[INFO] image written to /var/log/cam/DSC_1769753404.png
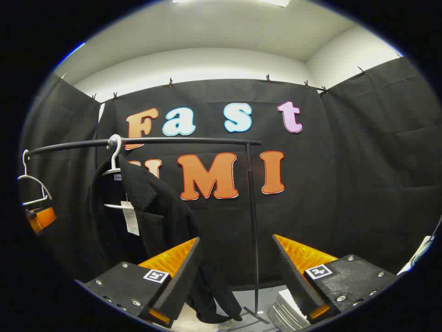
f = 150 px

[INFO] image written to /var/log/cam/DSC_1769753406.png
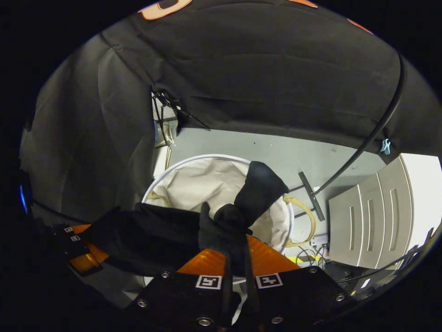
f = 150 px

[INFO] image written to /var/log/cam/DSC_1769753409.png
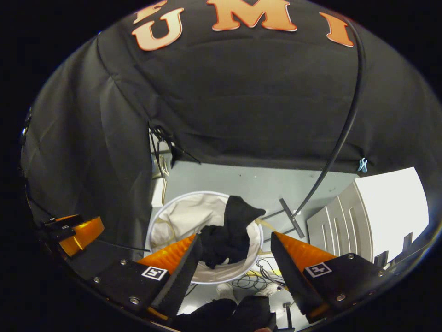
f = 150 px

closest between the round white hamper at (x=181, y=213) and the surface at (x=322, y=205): round white hamper at (x=181, y=213)
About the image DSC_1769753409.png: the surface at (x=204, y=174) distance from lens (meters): 1.230
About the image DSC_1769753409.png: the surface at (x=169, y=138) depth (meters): 1.124
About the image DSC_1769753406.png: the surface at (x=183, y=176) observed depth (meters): 0.410
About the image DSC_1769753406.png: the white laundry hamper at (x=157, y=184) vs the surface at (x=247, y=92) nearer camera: white laundry hamper at (x=157, y=184)
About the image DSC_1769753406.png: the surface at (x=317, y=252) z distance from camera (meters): 0.583
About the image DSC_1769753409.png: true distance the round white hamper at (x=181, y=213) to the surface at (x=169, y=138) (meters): 0.792
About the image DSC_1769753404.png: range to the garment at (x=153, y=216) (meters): 0.198
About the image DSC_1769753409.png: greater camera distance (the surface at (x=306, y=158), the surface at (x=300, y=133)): surface at (x=306, y=158)
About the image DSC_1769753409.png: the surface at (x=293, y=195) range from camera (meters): 0.986
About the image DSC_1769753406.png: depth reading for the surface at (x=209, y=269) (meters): 0.088
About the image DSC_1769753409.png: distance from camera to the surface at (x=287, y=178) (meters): 1.082
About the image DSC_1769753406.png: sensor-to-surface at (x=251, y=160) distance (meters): 0.952
